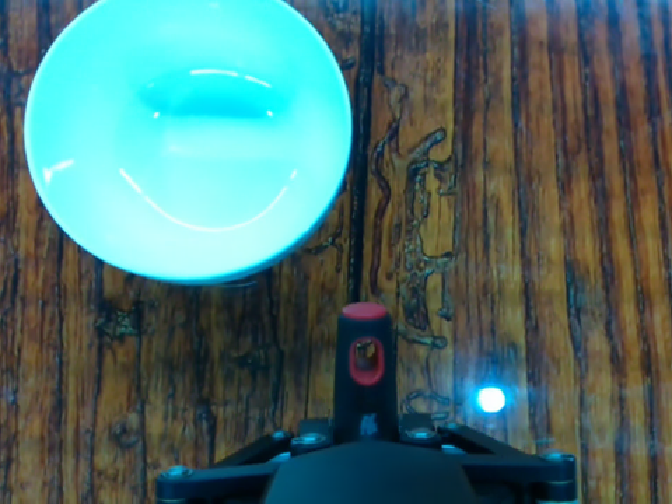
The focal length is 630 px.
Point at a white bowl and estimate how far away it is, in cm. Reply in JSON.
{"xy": [188, 116], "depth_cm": 36.7}
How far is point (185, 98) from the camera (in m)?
0.37
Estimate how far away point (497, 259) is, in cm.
38.2
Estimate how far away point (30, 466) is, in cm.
34.7
